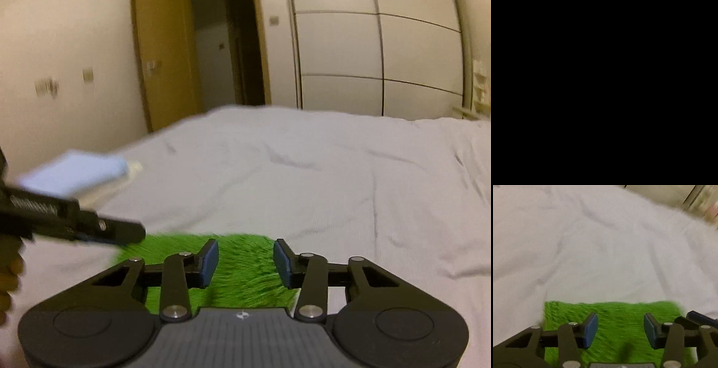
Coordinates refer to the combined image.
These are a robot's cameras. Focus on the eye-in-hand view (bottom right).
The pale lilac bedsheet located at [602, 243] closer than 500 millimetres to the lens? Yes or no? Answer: Yes.
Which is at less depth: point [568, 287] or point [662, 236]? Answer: Point [568, 287].
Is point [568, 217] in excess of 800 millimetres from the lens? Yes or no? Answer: No.
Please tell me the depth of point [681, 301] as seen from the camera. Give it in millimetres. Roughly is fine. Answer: 409 millimetres.
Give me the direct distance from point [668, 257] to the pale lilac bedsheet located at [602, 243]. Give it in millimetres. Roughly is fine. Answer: 257 millimetres.
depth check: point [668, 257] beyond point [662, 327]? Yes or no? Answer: Yes.
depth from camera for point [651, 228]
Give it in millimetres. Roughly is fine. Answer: 660 millimetres.
